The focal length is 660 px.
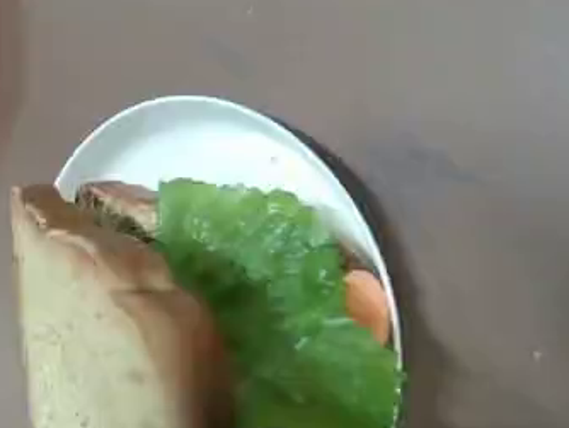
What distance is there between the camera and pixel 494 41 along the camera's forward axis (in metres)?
0.21

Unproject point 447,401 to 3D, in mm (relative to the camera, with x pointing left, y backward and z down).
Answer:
(-54, -219, 62)

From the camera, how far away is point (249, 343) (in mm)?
205

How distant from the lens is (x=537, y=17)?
7.93 inches

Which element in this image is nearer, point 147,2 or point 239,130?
point 239,130

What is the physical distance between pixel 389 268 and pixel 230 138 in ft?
0.26

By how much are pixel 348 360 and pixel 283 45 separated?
0.12 m

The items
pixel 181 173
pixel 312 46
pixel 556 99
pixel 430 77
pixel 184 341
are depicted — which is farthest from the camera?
pixel 181 173

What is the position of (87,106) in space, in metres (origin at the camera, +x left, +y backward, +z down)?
(0.092, -0.307, -0.050)

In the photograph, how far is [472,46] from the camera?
21.2 centimetres

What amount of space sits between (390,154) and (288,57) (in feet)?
0.18

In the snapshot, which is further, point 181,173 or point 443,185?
point 181,173

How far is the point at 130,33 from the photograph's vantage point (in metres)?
0.29

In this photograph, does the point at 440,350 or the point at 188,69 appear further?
the point at 188,69

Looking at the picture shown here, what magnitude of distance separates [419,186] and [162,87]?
121 mm

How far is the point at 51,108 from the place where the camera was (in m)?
0.32

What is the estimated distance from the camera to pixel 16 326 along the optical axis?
1.136 feet

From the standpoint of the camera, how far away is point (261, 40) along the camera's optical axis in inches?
9.97

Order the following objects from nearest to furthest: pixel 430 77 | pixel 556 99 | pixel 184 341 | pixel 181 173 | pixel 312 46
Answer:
pixel 184 341
pixel 556 99
pixel 430 77
pixel 312 46
pixel 181 173

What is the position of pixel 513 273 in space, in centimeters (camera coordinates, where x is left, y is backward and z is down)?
(-7.0, -20.7, 1.9)

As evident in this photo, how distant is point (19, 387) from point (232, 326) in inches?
7.86

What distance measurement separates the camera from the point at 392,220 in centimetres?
22.8
